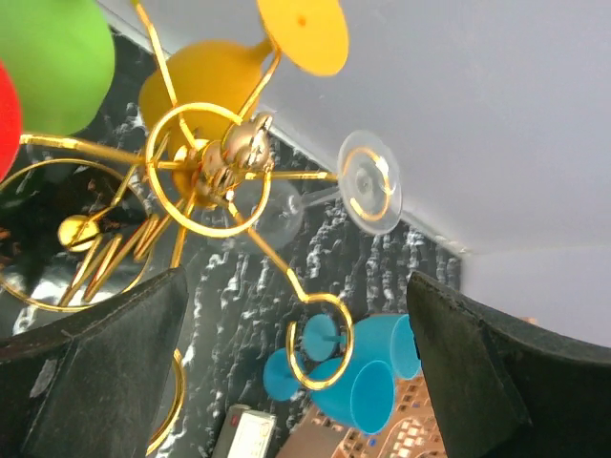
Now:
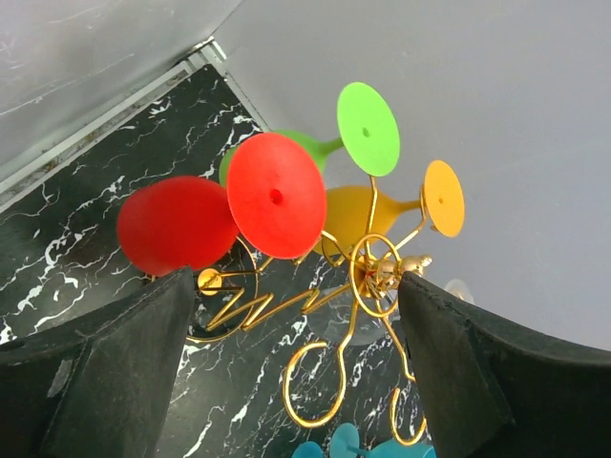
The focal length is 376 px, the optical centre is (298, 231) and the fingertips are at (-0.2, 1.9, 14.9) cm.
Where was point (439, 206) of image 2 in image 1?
[300, 31]
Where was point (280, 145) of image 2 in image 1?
out of view
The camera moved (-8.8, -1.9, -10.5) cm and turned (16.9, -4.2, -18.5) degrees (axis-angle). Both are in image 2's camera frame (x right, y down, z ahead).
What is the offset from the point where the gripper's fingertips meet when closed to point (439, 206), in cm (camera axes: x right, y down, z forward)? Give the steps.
In image 1: (300, 31)
Lens distortion: small
With the camera's turn undone = (300, 31) rotated by (-16.9, 4.2, 18.5) degrees = (367, 168)
Disparity in x = 367 - 439 = -72 px
Pixels from centre = 367 - 298 = 69 px
Depth = (focal length * move right - pixels from centre * move ahead) / disparity = (376 * (-8.8) - 69 * (-10.5)) / (-72) = (-3308.8 - (-724.5)) / (-72) = -2584.3 / (-72) = 35.9 cm
Right of the camera = (x - centre x) * depth / focal length = (439 - 298) * 35.9 / 376 = 13.5 cm
Down from the camera = (y - centre y) * depth / focal length = (206 - 231) * 35.9 / 376 = -2.4 cm
From the fingertips = (right, down, depth) - fingertips = (13.5, -2.4, 35.9) - (-0.2, 1.9, 14.9) = (13.7, -4.3, 21.0) cm
Is that point where the fingertips would close? no
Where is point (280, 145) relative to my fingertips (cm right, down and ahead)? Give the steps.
In image 1: out of view, so can't triangulate
Depth: about 22.6 cm
Right of the camera = (x - centre x) * depth / focal length = (280 - 298) * 22.6 / 376 = -1.1 cm
Down from the camera = (y - centre y) * depth / focal length = (145 - 231) * 22.6 / 376 = -5.2 cm
From the fingertips = (right, down, depth) - fingertips = (-1.1, -5.2, 22.6) - (-0.2, 1.9, 14.9) = (-0.9, -7.1, 7.7) cm
Is that point where the fingertips would close? no
